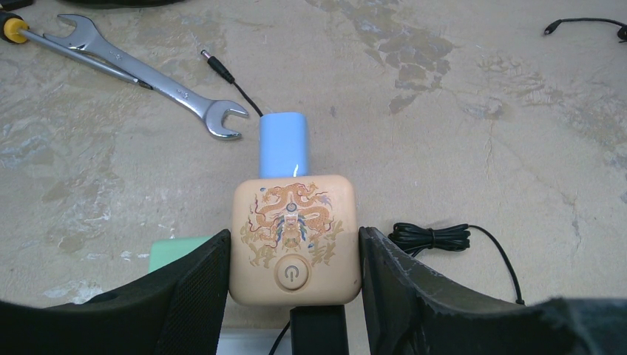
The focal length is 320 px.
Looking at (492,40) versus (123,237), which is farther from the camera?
(492,40)

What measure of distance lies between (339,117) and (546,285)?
217mm

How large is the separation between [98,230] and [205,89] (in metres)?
0.129

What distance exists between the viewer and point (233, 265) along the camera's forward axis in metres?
0.133

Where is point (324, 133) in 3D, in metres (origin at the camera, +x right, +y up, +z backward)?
(0.005, 0.038, -0.262)

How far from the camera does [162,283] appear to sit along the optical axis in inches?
3.24

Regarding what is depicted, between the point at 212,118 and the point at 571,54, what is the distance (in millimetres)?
394

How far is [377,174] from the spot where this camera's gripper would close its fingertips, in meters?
0.127

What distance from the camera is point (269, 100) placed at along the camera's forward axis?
0.863 feet

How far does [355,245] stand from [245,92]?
18.0cm

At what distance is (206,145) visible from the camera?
0.789 feet

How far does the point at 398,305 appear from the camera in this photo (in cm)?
9.3

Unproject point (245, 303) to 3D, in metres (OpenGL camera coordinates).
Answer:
(-0.029, -0.050, -0.128)

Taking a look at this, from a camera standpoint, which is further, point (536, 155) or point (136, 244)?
point (536, 155)

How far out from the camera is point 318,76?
0.280 meters

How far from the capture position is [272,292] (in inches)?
5.02

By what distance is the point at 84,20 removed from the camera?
25.3 cm

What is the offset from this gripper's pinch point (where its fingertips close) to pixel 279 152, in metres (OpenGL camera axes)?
(-0.012, 0.038, -0.014)

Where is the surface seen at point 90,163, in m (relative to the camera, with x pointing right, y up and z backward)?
(-0.160, 0.012, -0.221)

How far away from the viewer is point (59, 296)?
191mm

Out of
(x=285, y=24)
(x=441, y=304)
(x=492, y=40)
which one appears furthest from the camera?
(x=492, y=40)

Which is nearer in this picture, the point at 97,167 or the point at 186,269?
the point at 186,269

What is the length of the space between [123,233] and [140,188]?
0.104 ft

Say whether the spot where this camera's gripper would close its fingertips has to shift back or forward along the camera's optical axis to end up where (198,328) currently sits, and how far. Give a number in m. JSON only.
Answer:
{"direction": "back", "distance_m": 0.051}

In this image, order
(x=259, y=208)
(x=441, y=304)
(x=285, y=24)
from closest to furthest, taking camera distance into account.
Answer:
(x=441, y=304) < (x=259, y=208) < (x=285, y=24)

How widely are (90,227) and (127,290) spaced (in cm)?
16.5

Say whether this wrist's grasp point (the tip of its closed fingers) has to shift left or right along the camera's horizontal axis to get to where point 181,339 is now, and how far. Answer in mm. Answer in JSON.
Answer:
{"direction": "left", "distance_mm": 29}
